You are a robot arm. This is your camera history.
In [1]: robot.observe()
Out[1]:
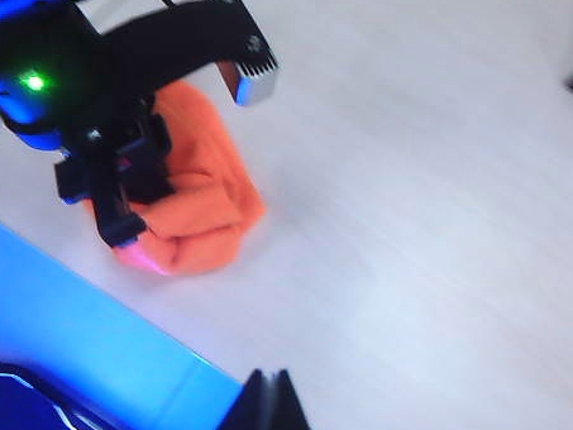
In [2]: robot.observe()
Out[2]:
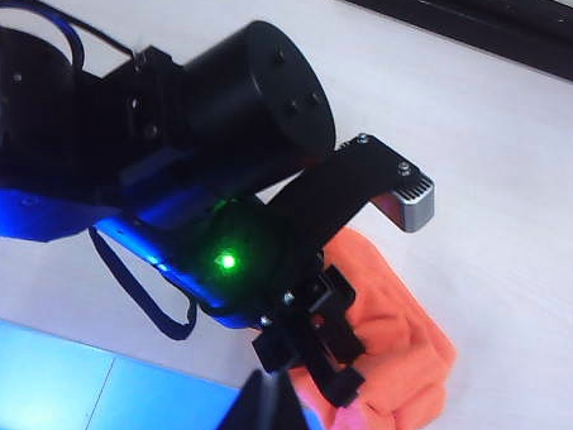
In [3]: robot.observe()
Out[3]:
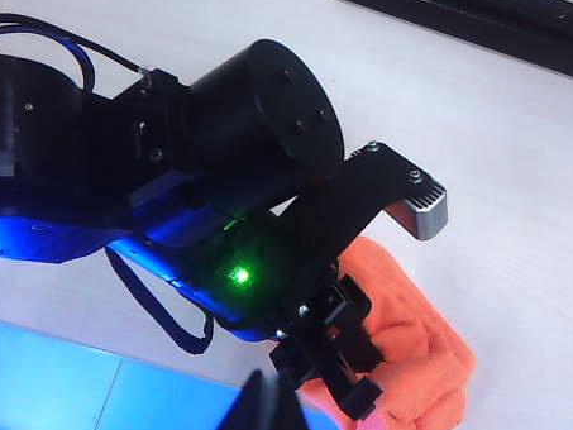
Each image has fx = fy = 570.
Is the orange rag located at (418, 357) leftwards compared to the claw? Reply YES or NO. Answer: NO
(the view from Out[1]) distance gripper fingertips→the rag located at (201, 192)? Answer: 24.2 cm
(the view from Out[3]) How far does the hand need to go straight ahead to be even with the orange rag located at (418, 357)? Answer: 16.4 cm
